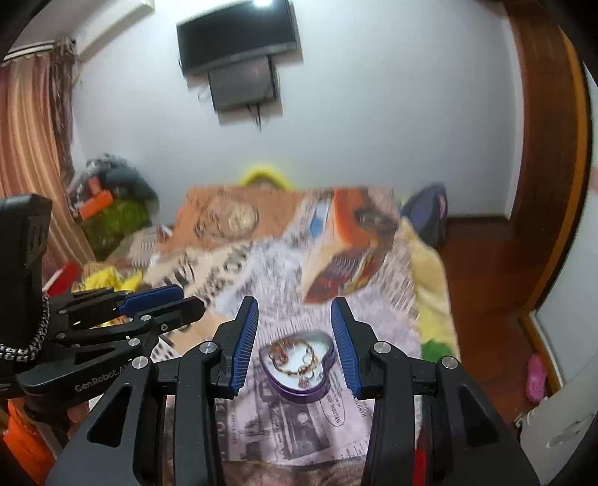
Find the distance between point 222,180 and the camera. Report lengths in centimeters. Roughly is fine.
152 centimeters
From the camera's point of view, which is nearer: point 358,406 or point 361,380?
point 361,380
Depth ordering question: point 206,201 in front of point 317,117 relative to the camera?
yep
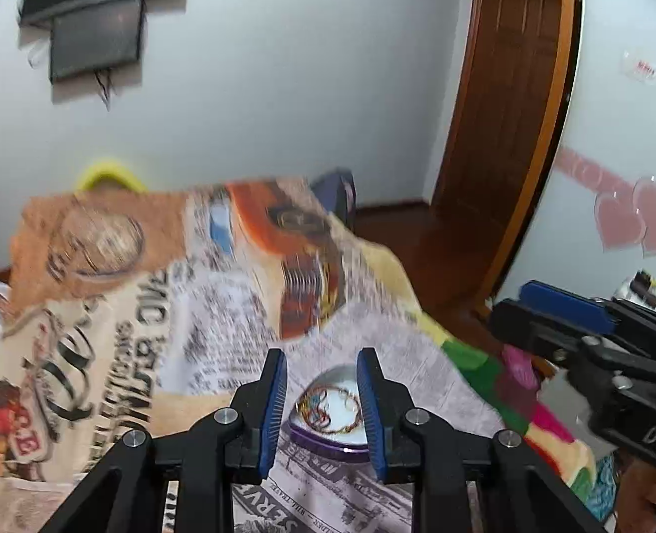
Find the distance between point 463,198 and the camera. Report lengths in centimeters. Roughly is fine.
196 centimeters
From the camera's point of view, which is nearer: point 410,348 or point 138,349?
point 138,349
Depth ordering question: point 365,160 in front of point 555,384 relative to the camera?
nope
